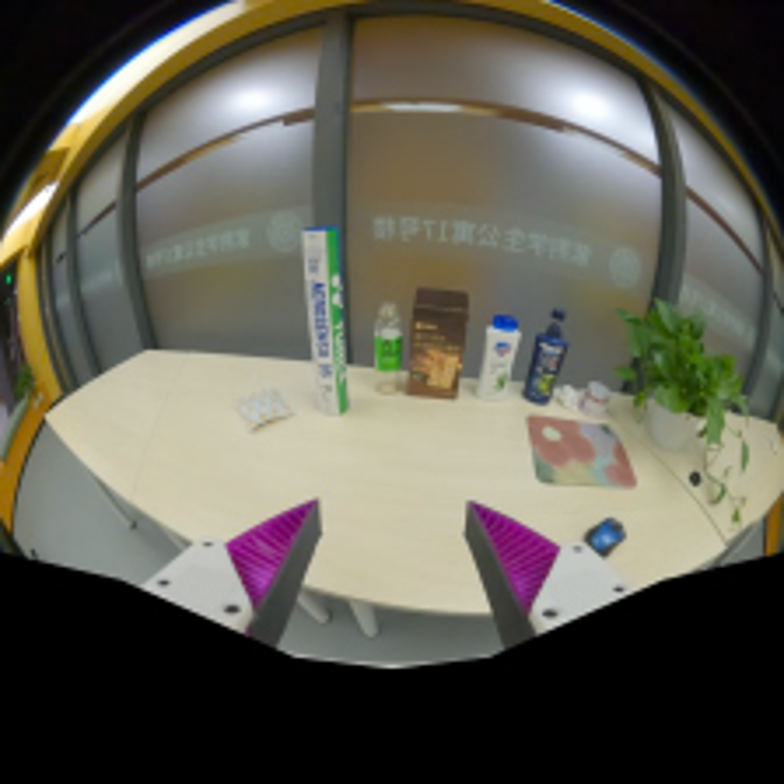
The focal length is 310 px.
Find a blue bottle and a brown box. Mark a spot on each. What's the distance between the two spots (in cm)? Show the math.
Blue bottle: pixel (547, 355), depth ≈ 62.9 cm
Brown box: pixel (439, 341), depth ≈ 64.0 cm
Offset across the image ≈ 25.4 cm
Depth offset = 64.0 − 62.9 = 1.1 cm
Distance = √(offset across the image² + depth offset²) = √(25.4² + 1.1²) = 25.4 cm
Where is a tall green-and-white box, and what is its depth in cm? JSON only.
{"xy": [323, 309], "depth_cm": 52.9}
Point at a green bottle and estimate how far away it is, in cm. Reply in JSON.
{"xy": [386, 341], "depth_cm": 66.2}
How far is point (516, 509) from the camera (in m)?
0.458
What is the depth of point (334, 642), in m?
0.790
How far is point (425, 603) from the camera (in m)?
0.331
